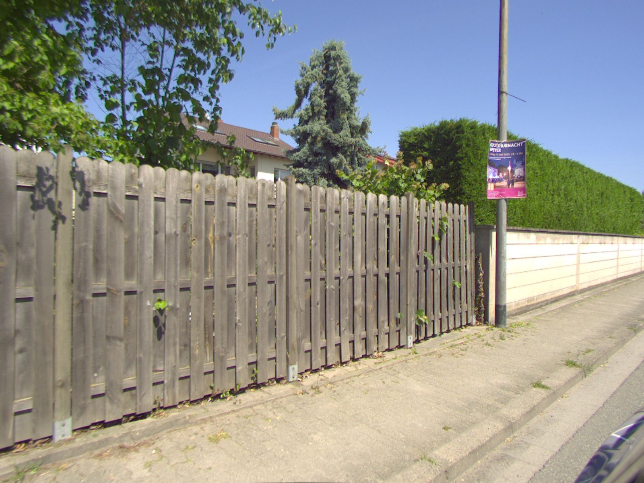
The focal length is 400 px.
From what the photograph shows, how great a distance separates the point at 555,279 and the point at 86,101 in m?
9.29

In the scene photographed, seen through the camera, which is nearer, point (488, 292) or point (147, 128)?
point (147, 128)

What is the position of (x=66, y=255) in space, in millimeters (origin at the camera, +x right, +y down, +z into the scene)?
(-1700, 89, 2582)

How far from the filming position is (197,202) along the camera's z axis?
321 centimetres

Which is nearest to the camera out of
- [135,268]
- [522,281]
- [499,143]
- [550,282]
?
[135,268]

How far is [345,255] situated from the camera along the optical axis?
4.34m

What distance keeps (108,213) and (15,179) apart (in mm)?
577

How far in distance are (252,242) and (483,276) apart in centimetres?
433

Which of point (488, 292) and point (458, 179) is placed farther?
point (458, 179)

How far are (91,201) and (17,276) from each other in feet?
2.12

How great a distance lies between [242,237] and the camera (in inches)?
138

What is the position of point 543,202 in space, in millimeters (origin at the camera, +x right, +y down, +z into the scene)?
(5712, -969, 10618)

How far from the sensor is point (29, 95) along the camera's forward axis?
8.70ft

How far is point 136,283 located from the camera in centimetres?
292

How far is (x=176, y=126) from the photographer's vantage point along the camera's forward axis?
12.5 ft

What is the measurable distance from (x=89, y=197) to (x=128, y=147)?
36.4 inches

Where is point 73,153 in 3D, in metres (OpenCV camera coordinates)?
(-2.05, -0.70, 3.20)

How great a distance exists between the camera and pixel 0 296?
2.33 m

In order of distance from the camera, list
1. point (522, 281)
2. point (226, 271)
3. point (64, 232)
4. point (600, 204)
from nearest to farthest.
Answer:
point (64, 232)
point (226, 271)
point (522, 281)
point (600, 204)

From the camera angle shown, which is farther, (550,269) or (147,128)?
(550,269)

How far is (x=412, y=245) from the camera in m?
5.12

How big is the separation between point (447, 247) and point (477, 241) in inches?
34.2

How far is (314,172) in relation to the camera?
75.8 ft
